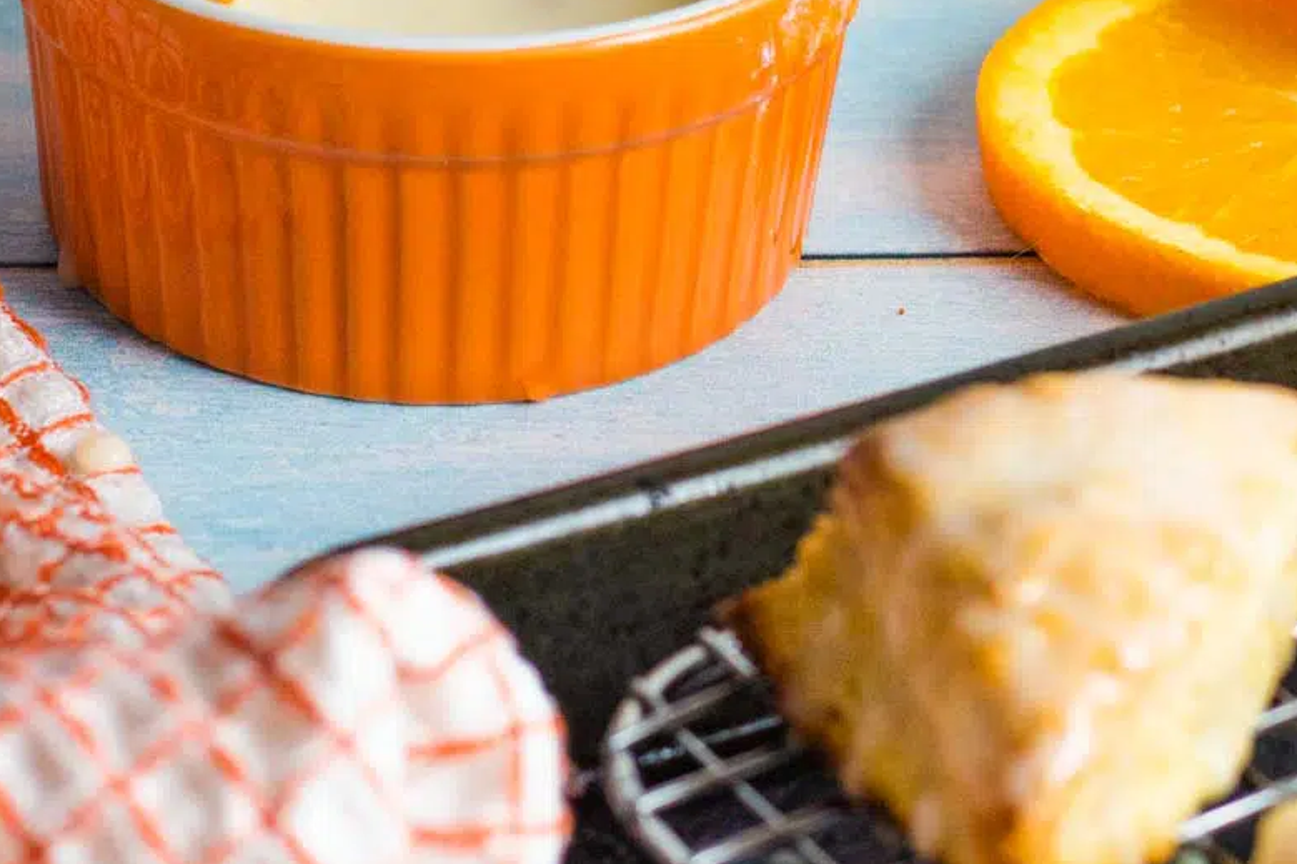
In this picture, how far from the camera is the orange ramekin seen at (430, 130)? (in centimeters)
Around 47.3 centimeters.
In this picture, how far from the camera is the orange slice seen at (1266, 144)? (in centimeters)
Around 52.5 centimeters.
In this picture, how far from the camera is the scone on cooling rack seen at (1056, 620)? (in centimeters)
Around 38.0 centimeters.
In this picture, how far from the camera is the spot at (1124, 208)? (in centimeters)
Around 51.1 centimeters.
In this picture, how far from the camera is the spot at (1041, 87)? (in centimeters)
Around 53.8 centimeters.
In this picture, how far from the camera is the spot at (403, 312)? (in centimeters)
Around 48.6 centimeters.
